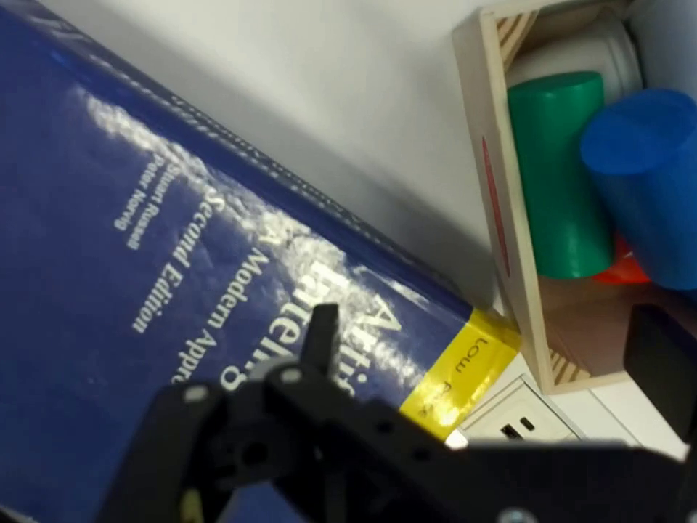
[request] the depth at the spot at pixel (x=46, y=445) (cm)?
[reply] I'd say 21.9 centimeters.
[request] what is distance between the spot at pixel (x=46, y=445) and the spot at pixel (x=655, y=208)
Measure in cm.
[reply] About 23.5 centimeters.
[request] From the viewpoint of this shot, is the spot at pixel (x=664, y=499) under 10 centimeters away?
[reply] Yep.
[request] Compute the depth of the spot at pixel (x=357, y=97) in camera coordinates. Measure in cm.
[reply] It's 21.6 centimeters away.
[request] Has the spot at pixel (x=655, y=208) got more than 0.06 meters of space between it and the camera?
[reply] Yep.
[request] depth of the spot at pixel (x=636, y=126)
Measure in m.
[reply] Approximately 0.143 meters.
